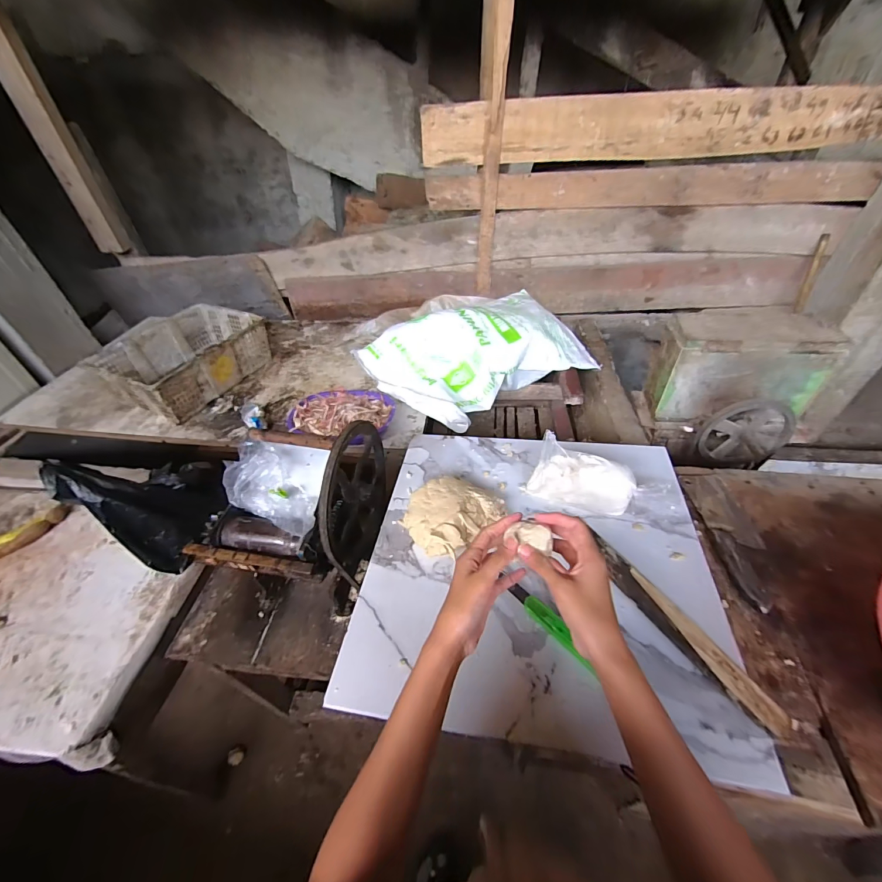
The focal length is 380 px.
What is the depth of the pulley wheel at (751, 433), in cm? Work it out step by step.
Endpoints: (696, 433), (793, 433)
True size ≈ 23.6 cm
Apparent size = 793 - 696 = 97 px
Distance = focal length * true size / apparent size = 380 * 23.6 / 97 = 92.5 cm
